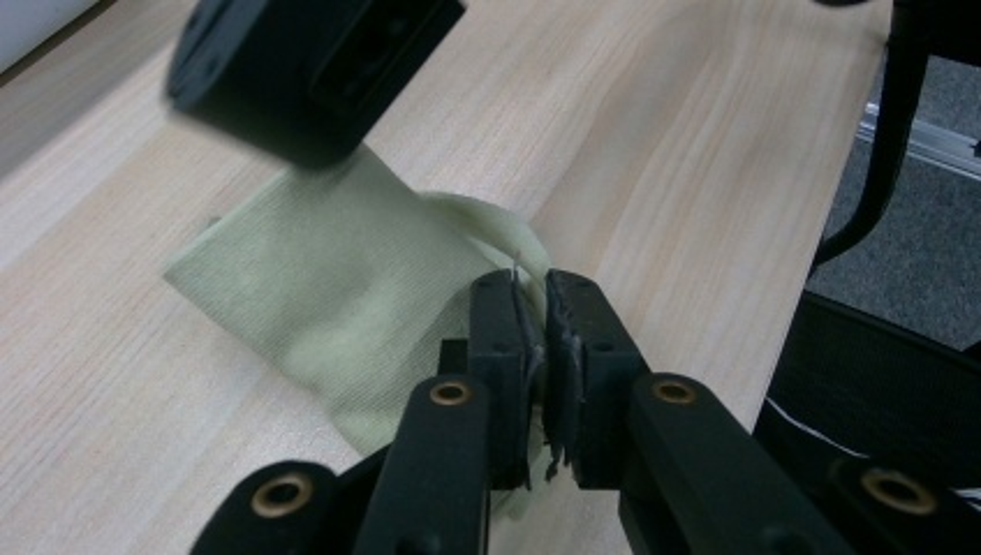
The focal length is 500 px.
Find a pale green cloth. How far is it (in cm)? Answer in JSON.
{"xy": [322, 278], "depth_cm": 9.4}
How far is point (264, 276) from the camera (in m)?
0.092
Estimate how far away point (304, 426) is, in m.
0.121
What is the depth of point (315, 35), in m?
0.066
